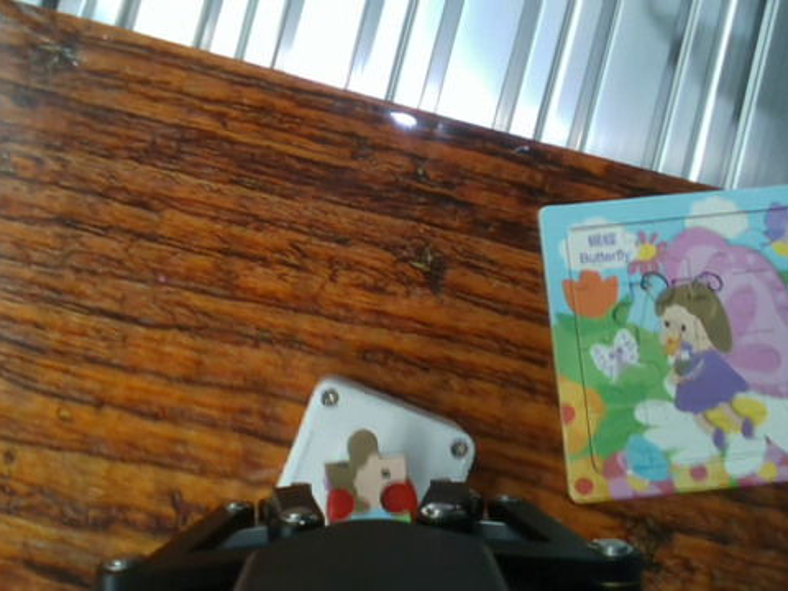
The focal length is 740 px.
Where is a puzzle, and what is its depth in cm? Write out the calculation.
Position in the image: (690, 276)
Opposite edges: (681, 195), (713, 489)
Size in the image = sqrt((713 - 681)^2 + (489 - 195)^2) = 296 px
Physical size: about 15.0 cm
Distance = focal length * physical size / size in the image = 740 * 15.0 / 296 = 37.5 cm
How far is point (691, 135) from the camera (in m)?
0.390
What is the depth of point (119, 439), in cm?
36.7
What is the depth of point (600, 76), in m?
0.389
